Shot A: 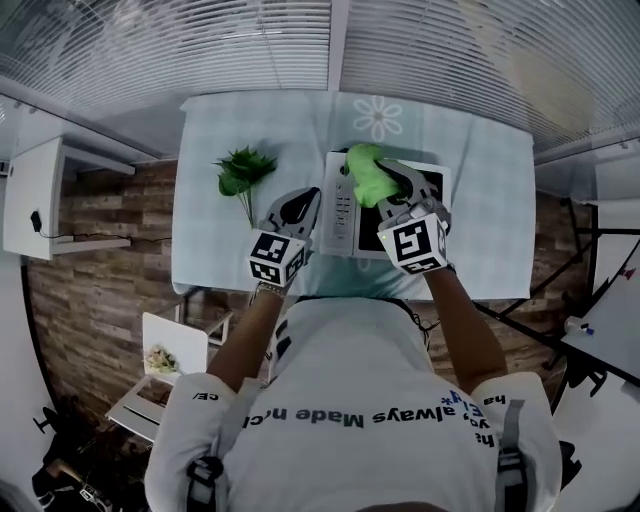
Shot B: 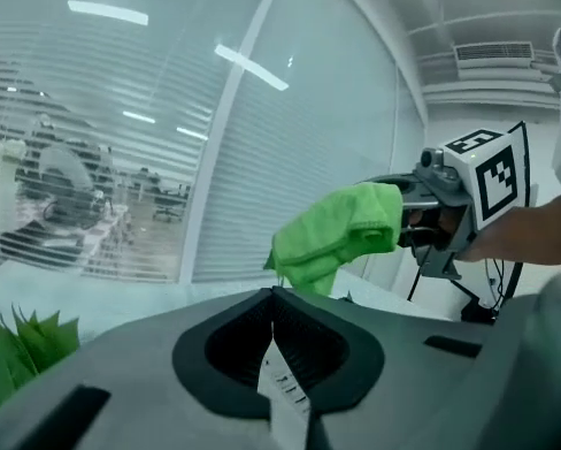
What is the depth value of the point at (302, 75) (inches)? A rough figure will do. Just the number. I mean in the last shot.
19

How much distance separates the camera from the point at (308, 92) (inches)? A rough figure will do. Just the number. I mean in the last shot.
20

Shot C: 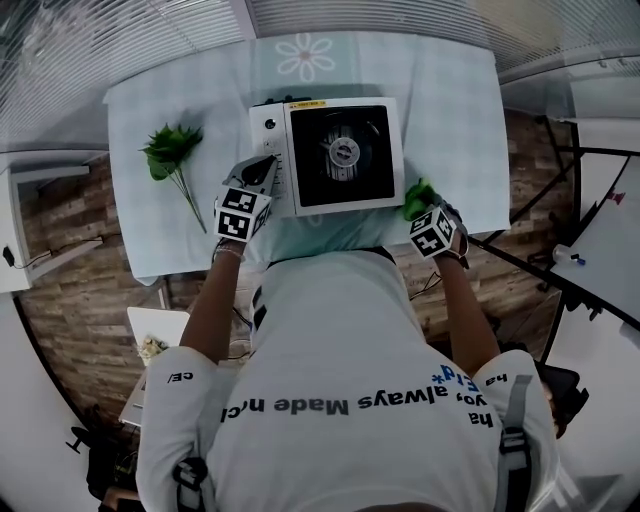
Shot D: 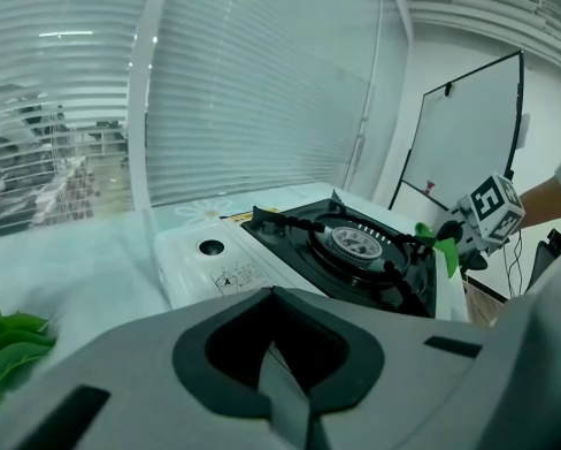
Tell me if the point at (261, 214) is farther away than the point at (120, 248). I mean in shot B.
Yes

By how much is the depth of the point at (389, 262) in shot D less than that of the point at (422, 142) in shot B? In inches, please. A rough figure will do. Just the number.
55

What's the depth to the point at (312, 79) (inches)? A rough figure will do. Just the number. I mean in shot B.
20

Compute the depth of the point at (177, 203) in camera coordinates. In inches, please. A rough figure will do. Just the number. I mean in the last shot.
15

